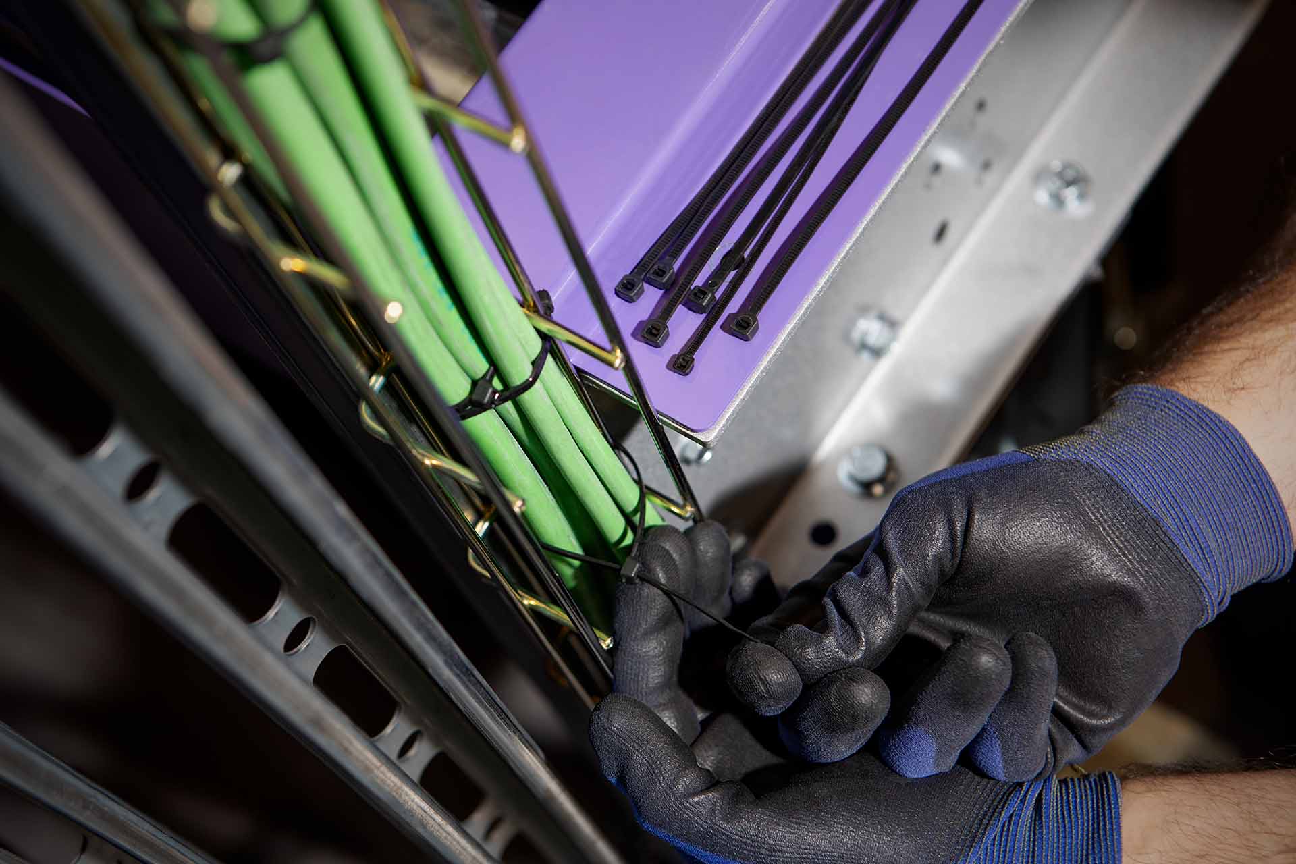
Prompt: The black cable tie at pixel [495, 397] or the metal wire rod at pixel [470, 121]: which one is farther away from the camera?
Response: The black cable tie.

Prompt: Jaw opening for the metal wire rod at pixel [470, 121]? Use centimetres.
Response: Around 0.5 centimetres.

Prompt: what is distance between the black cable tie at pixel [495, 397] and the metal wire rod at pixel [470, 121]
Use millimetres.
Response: Around 105 millimetres.

